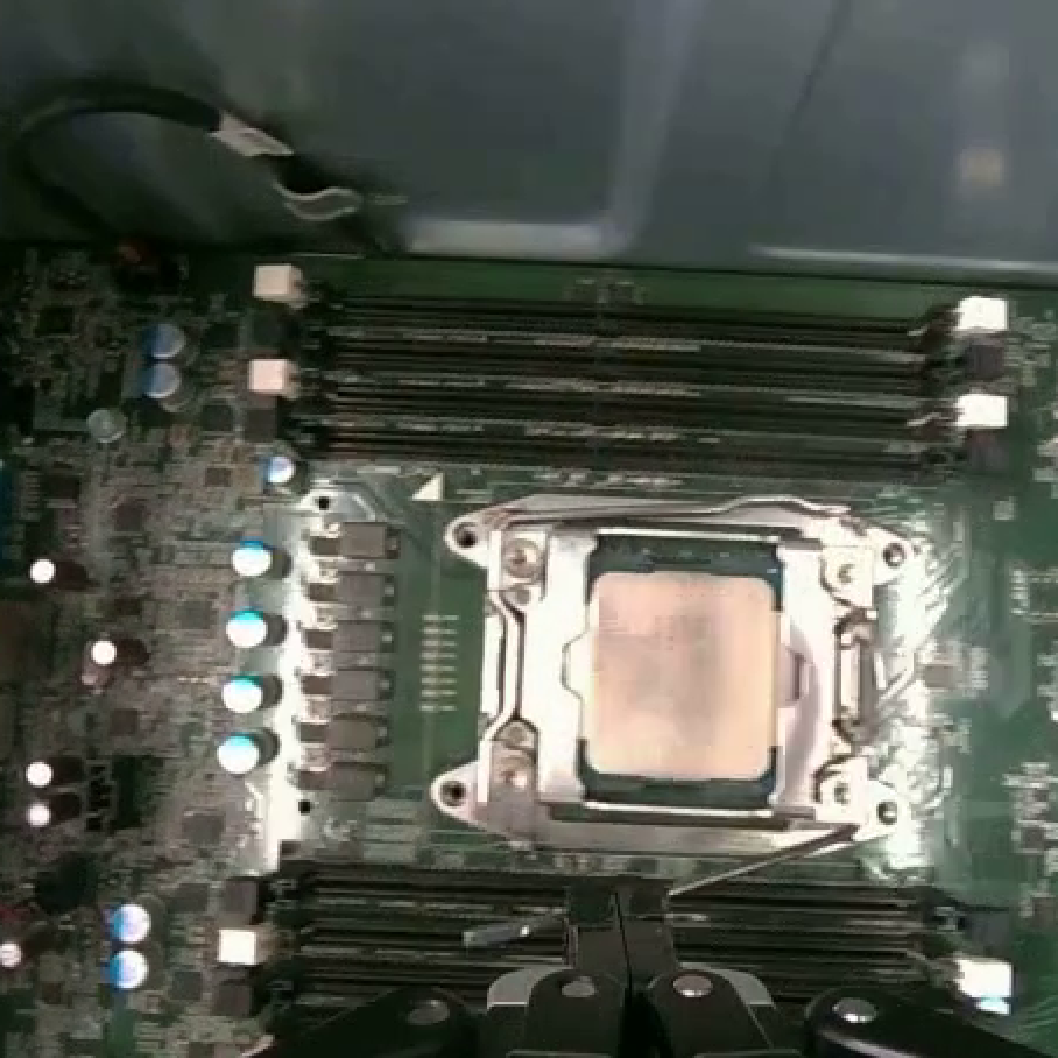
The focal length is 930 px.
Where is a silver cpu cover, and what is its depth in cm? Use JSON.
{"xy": [679, 709], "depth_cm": 19.4}
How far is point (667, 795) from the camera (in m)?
0.20
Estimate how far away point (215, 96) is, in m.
0.16
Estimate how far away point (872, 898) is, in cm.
19.6
